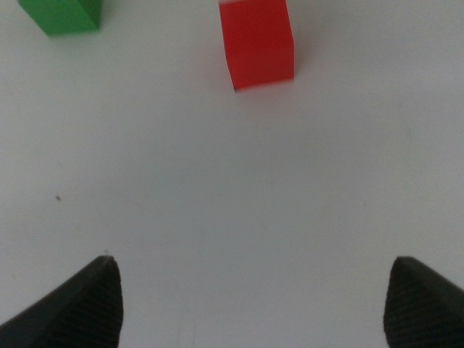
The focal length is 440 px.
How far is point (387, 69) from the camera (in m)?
0.35
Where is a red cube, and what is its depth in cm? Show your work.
Position in the image: (258, 37)
Edge pixels: (224, 46), (292, 36)
Span in the image = sqrt((292 - 224)**2 + (46 - 36)**2) = 69 px
True span ~ 4.9 cm
Depth = focal length * true span / span in the image = 440 * 4.9 / 69 = 31.2 cm
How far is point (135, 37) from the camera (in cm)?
39.7
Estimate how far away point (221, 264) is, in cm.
32.0
